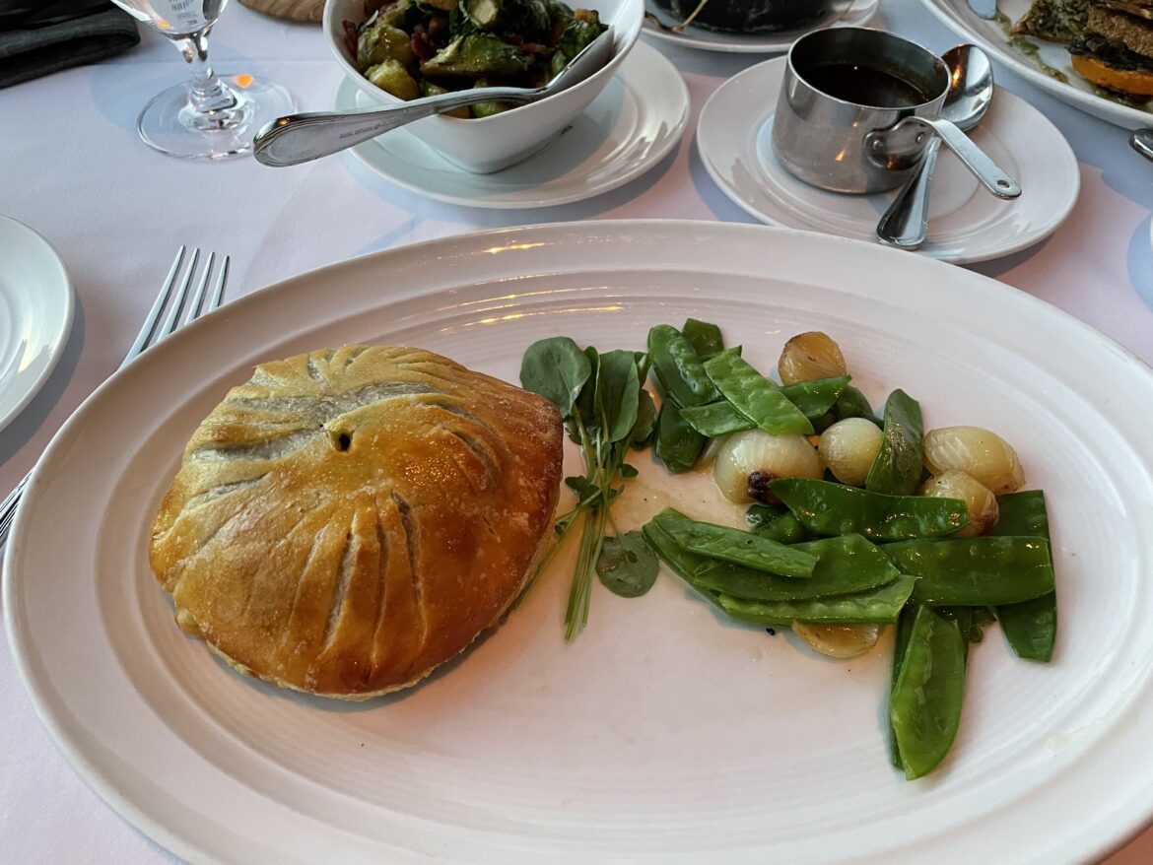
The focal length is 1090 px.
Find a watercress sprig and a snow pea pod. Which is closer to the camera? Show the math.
Watercress sprig: pixel (603, 447), depth ~ 36.8 cm
Snow pea pod: pixel (823, 581), depth ~ 32.7 cm
Compare the depths: 32.7 < 36.8
Closer: snow pea pod
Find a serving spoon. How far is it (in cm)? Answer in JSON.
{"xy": [384, 120], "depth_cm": 42.0}
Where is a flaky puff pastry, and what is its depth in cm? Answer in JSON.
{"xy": [358, 515], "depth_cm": 30.6}
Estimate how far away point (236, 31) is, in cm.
58.2
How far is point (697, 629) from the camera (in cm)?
33.3
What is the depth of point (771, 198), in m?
0.453
